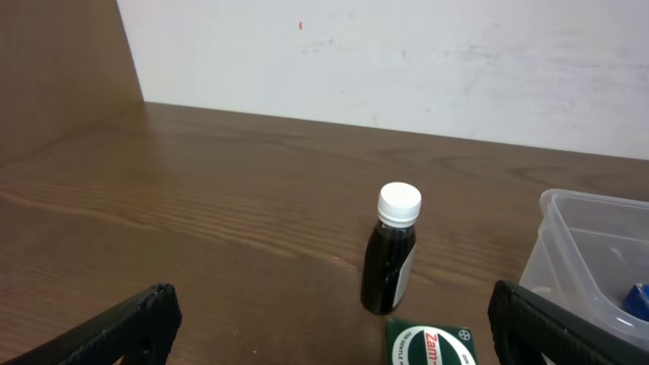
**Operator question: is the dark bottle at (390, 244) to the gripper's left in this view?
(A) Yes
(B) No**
(B) No

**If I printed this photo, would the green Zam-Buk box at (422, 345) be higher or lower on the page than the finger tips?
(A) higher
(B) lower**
(B) lower

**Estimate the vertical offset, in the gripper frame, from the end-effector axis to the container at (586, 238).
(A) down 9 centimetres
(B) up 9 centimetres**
(A) down 9 centimetres

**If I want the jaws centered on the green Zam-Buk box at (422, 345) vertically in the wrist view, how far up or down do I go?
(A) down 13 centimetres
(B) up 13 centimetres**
(A) down 13 centimetres

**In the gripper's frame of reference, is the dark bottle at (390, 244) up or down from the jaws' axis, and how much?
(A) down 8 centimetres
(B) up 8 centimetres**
(A) down 8 centimetres

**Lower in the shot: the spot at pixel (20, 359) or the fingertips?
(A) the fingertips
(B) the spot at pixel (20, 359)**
(B) the spot at pixel (20, 359)

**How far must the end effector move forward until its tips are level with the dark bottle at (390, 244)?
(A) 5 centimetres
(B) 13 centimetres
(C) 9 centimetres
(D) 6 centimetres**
(B) 13 centimetres

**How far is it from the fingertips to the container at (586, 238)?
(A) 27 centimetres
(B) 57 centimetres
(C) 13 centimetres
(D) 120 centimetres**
(A) 27 centimetres

